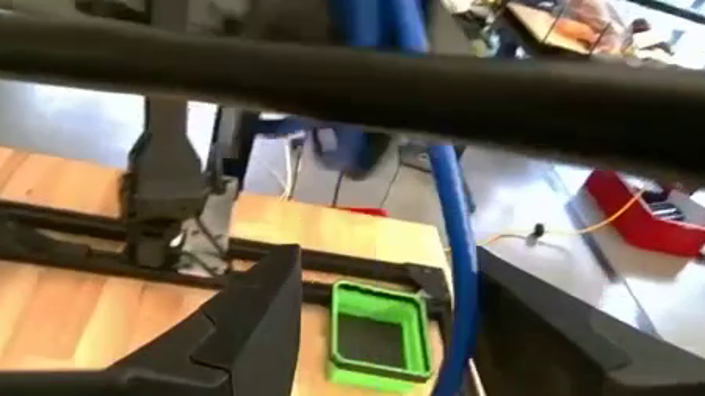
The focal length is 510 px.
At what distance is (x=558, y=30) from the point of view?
1.965 m

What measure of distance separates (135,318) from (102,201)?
190mm

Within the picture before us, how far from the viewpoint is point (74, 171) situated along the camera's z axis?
663 millimetres

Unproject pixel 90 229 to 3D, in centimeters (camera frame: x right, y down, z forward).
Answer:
(-30.8, 3.6, 58.1)

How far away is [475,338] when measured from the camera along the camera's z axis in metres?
0.097

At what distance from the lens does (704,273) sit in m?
2.523

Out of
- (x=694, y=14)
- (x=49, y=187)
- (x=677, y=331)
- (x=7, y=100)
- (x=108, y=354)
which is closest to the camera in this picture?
(x=108, y=354)

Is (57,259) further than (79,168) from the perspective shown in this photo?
No

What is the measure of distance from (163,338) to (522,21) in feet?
7.200

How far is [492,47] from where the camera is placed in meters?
2.791

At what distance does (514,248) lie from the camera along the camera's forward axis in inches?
86.36

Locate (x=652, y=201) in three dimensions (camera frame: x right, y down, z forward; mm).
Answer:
(1513, 13, 2592)

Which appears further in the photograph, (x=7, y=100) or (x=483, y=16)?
(x=483, y=16)

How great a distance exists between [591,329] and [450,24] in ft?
3.298

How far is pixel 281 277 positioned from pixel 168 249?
0.522 m

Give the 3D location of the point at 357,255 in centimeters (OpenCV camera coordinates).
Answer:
(0.7, 7.9, 69.8)

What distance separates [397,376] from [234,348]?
505 mm

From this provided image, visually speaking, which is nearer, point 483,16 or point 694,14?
point 483,16

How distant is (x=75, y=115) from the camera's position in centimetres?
190.7

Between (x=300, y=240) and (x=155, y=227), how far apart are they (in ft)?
0.676

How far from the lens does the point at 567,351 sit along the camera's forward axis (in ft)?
0.217

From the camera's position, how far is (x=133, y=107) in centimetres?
205.3

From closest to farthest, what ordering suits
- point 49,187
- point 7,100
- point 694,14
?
point 49,187
point 7,100
point 694,14
